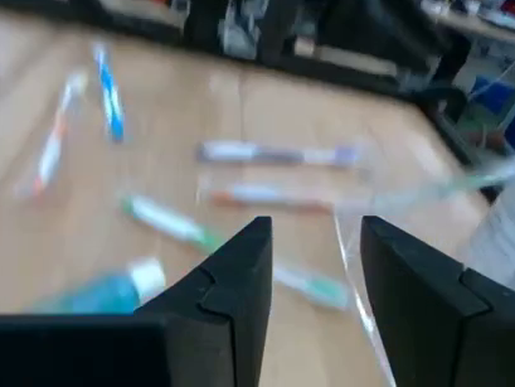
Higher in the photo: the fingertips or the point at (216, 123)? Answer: The point at (216, 123)
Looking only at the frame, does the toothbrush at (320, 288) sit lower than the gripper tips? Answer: Yes
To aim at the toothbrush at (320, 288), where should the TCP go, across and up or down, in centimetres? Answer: 2.3 centimetres right; 14.3 centimetres down
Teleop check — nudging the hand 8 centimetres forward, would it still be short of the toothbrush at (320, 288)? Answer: Yes
